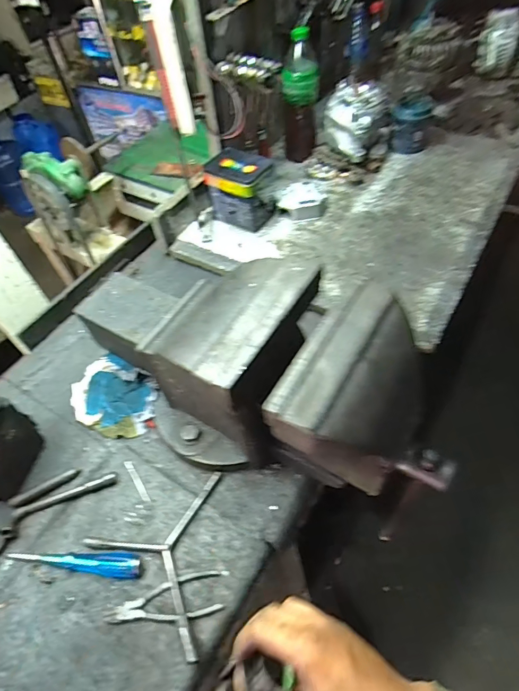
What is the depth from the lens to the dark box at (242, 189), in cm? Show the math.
Opposite edges: (244, 150), (245, 230)
Physical span across the view ≈ 17.2 cm
Span in the image = √((245 − 244)² + (230 − 150)²) = 80 px
Focal length ≈ 420 px
Distance from the camera = focal length × physical span / span in the image = 420 × 17.2 / 80 = 90.3 cm
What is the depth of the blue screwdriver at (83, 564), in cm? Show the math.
Opposite edges: (10, 559), (140, 559)
Physical span across the view ≈ 17.6 cm
Span in the image = 140 − 10 = 130 px
Distance from the camera = focal length × physical span / span in the image = 420 × 17.6 / 130 = 56.9 cm
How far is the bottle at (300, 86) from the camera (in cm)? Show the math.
Opposite edges: (300, 26), (300, 163)
Physical span across the view ≈ 31.2 cm
Span in the image = 163 − 26 = 137 px
Distance from the camera = focal length × physical span / span in the image = 420 × 31.2 / 137 = 95.6 cm
